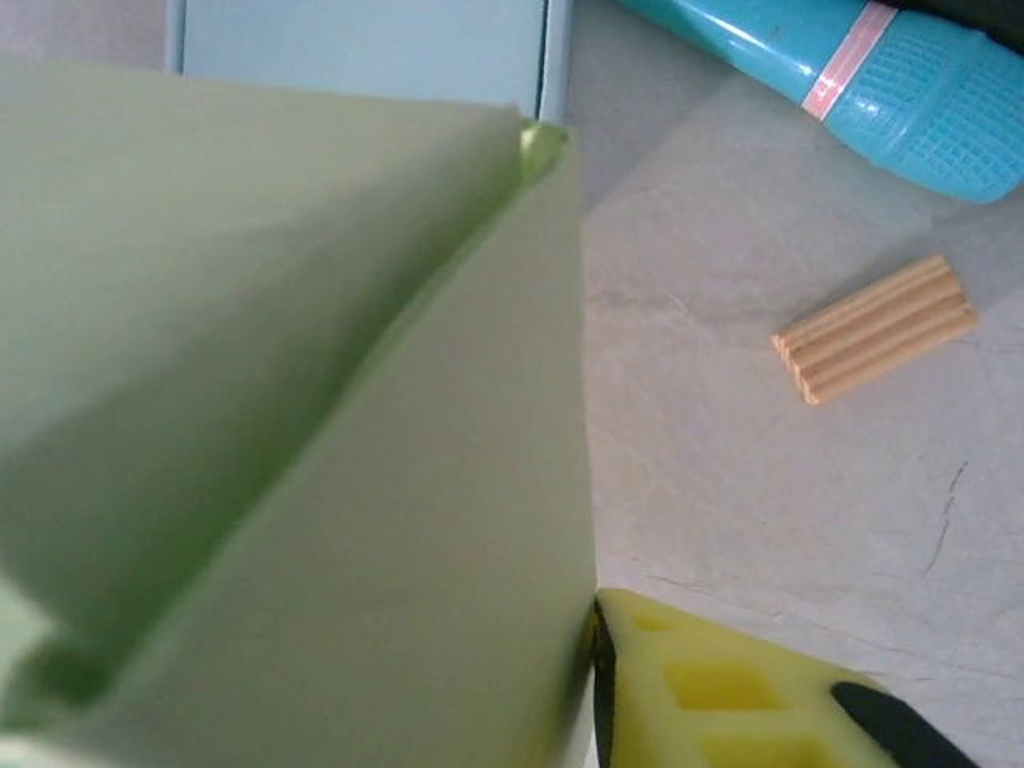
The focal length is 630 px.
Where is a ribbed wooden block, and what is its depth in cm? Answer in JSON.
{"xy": [876, 328], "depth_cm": 22.0}
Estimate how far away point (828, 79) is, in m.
0.204
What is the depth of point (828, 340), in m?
0.223
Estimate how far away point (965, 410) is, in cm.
22.8
